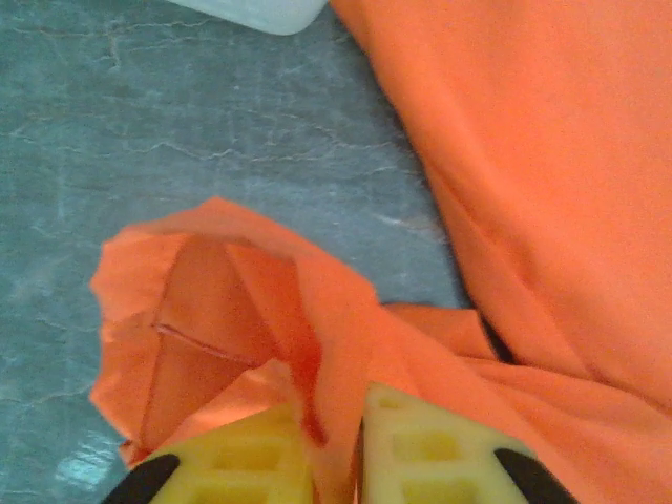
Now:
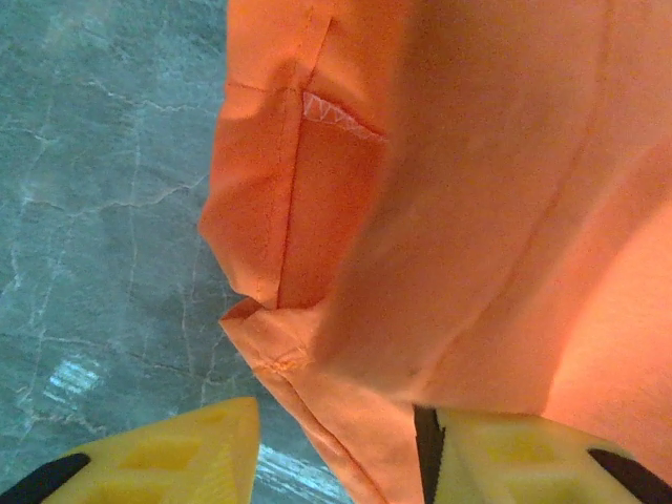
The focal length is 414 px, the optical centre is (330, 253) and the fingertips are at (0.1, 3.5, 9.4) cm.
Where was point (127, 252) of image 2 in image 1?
[62, 427]
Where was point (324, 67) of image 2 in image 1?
[165, 315]
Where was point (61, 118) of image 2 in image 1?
[20, 343]
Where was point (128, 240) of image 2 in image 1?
[63, 419]
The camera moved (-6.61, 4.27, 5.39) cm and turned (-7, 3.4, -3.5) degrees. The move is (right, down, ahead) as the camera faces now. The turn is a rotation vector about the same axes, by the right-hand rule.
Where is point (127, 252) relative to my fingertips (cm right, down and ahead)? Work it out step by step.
In image 1: (62, 427)
Lens distortion: small
Corrected for the turn = (62, 427) rotated by (7, -3.4, 3.5) degrees = (29, 359)
Shift in y = 359 - 252 = 107 px
Pixels from centre = 359 - 253 = 106 px
Depth = (focal length × move down - pixels from centre × move ahead) / shift = (414 × 4.27 - 106 × 5.39) / 107 = (1767.78 - 571.34) / 107 = 1196.44 / 107 = 11.2 cm
Right of the camera = (x - centre x) × depth / focal length = (127 - 330) × 11.2 / 414 = -5.5 cm
Down from the camera = (y - centre y) × depth / focal length = (252 - 253) × 11.2 / 414 = 0.0 cm
Offset = (right, down, depth) - fingertips = (-5.5, 0.0, 11.2) - (0.1, 3.5, 9.4) = (-5.6, -3.5, 1.8) cm
Would the fingertips close on that exact spot? no
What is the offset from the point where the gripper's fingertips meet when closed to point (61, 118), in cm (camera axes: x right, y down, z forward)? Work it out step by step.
In image 1: (20, 343)
Lens distortion: small
Corrected for the turn = (20, 343) rotated by (7, -3.4, 3.5) degrees = (-18, 274)
Shift in y = 274 - 118 = 156 px
Pixels from centre = 274 - 253 = 21 px
Depth = (focal length × move down - pixels from centre × move ahead) / shift = (414 × 4.27 - 21 × 5.39) / 156 = (1767.78 - 113.19) / 156 = 1654.59 / 156 = 10.6 cm
Right of the camera = (x - centre x) × depth / focal length = (61 - 330) × 10.6 / 414 = -6.9 cm
Down from the camera = (y - centre y) × depth / focal length = (118 - 253) × 10.6 / 414 = -3.5 cm
Offset = (right, down, depth) - fingertips = (-6.9, -3.5, 10.6) - (0.1, 3.5, 9.4) = (-7.0, -7.0, 1.2) cm
Would the fingertips close on that exact spot? no
